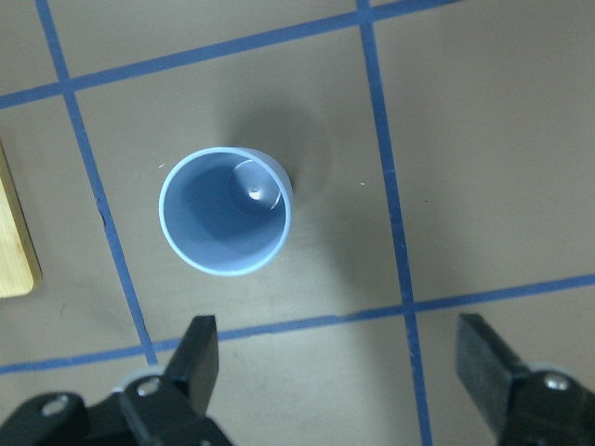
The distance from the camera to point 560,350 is 15 in.
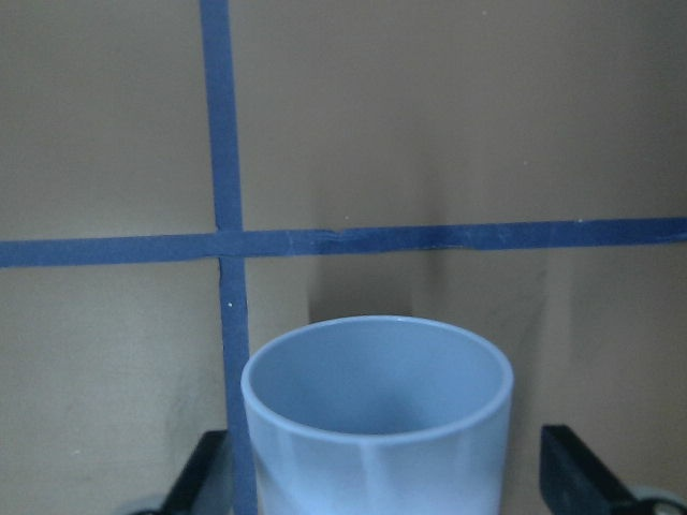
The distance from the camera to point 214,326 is 7 in.
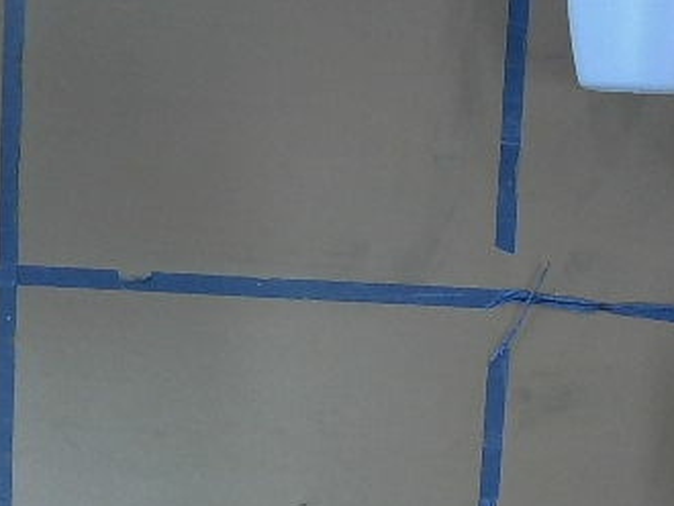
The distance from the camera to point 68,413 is 19 in.
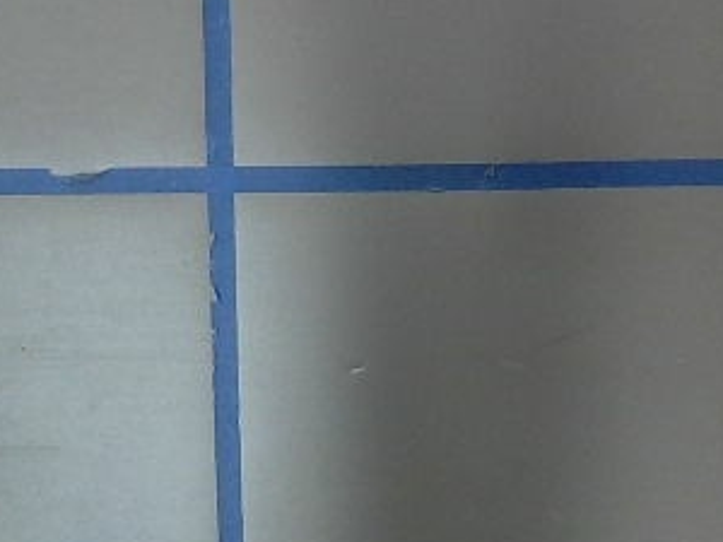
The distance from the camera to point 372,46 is 16 in.
